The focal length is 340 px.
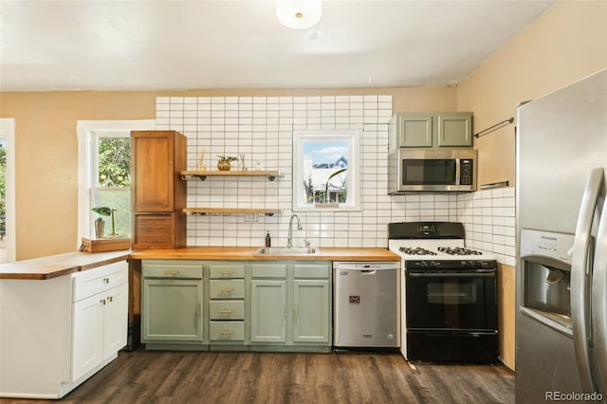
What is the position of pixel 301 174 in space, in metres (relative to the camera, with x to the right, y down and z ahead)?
(-0.03, -0.30, 3.70)

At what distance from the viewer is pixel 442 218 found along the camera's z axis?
359 cm

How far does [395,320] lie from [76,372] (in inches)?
96.4

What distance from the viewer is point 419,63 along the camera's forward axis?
307cm

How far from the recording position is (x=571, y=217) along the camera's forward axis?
3.34 ft

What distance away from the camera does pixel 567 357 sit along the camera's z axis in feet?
3.39

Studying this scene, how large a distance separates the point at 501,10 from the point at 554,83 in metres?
0.60

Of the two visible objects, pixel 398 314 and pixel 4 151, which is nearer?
pixel 398 314

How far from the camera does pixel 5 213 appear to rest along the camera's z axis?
3.75 m

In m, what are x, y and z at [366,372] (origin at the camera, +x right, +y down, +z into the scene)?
(0.50, 1.34, 2.66)

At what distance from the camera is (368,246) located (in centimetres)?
362

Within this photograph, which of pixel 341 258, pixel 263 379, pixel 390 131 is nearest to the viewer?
pixel 263 379

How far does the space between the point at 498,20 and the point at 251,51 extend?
187 centimetres

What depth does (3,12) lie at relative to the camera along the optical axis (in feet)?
7.54

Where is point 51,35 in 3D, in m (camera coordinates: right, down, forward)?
(-1.94, -1.28, 2.59)

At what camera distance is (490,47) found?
2.80 m

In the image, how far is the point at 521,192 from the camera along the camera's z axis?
1269 millimetres

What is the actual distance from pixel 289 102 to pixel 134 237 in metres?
2.14

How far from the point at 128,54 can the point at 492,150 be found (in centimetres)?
324

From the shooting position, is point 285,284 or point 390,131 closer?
point 285,284

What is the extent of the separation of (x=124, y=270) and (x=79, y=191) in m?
1.35

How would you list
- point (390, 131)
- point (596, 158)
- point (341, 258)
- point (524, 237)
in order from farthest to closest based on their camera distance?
point (390, 131), point (341, 258), point (524, 237), point (596, 158)

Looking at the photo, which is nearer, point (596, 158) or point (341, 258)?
point (596, 158)
